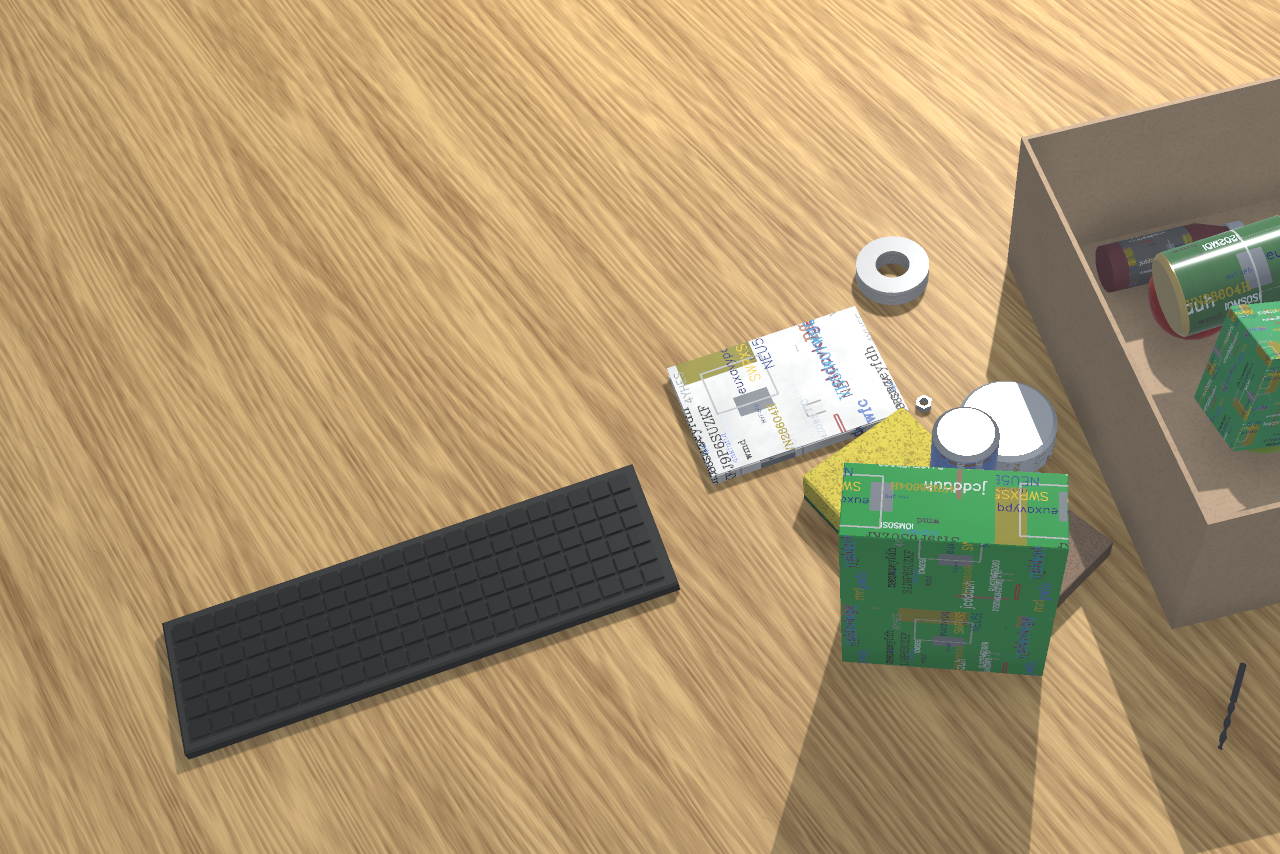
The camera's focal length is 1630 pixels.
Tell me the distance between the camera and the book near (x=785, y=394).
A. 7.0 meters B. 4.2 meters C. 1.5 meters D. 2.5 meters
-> C
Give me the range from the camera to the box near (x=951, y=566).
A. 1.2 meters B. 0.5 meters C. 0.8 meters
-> A
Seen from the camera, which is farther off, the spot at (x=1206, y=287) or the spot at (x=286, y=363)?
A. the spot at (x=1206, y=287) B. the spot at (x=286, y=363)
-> B
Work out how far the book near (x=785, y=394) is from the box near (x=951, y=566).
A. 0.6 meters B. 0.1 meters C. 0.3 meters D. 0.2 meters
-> C
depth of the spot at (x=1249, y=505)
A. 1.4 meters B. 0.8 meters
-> A
